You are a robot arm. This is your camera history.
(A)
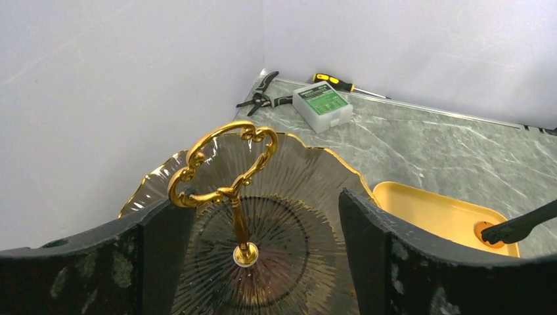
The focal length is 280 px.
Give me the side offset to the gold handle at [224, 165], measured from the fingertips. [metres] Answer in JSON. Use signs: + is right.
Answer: {"right_m": -0.036}
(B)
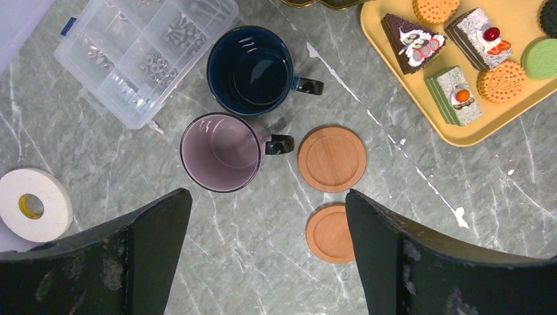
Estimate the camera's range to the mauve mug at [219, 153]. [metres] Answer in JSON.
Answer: {"answer_m": 0.387}
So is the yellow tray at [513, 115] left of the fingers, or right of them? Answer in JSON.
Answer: {"answer": "right"}
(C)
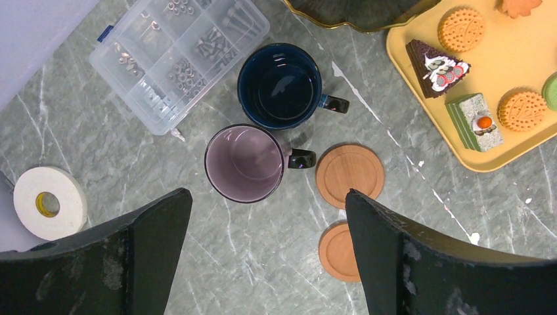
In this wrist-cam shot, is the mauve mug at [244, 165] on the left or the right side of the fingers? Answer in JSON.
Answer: {"answer": "left"}
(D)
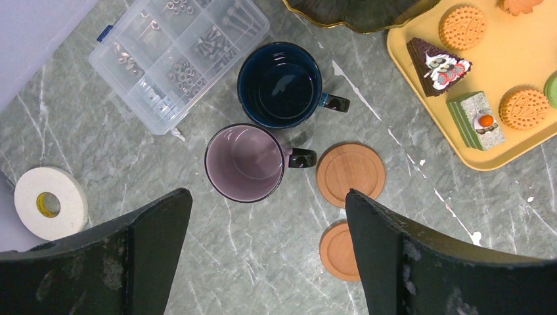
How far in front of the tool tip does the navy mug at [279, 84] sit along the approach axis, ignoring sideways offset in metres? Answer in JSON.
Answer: {"answer_m": 0.231}
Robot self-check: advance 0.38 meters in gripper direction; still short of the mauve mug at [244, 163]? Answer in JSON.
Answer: {"answer": false}
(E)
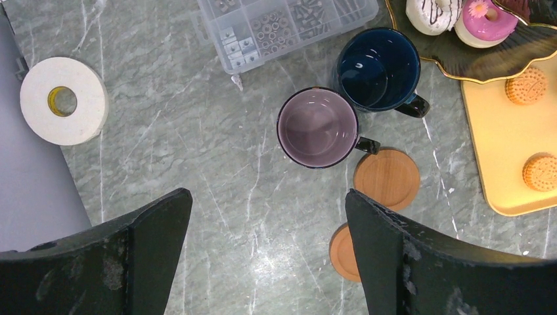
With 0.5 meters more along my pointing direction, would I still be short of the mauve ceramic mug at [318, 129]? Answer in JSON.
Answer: {"answer": false}
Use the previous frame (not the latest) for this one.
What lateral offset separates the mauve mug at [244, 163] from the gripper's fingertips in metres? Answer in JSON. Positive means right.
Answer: {"right_m": -0.041}
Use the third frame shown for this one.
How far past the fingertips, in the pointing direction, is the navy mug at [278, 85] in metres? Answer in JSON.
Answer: {"answer_m": 0.232}
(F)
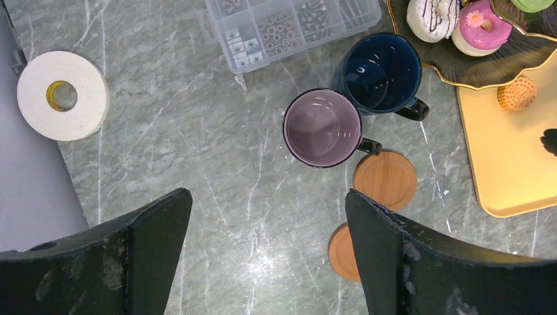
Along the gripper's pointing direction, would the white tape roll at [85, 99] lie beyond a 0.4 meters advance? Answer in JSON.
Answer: {"answer": false}
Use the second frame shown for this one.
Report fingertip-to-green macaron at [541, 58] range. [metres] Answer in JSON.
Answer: {"answer_m": 0.377}
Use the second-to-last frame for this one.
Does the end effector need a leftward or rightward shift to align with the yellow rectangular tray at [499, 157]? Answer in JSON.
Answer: {"answer": "right"}
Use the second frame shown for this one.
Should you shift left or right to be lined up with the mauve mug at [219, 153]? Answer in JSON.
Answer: {"answer": "left"}
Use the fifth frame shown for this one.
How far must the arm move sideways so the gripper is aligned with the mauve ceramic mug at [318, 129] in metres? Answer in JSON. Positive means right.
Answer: {"right_m": 0.059}
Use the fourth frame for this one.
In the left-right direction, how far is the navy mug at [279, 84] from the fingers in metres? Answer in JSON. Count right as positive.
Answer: {"right_m": 0.006}
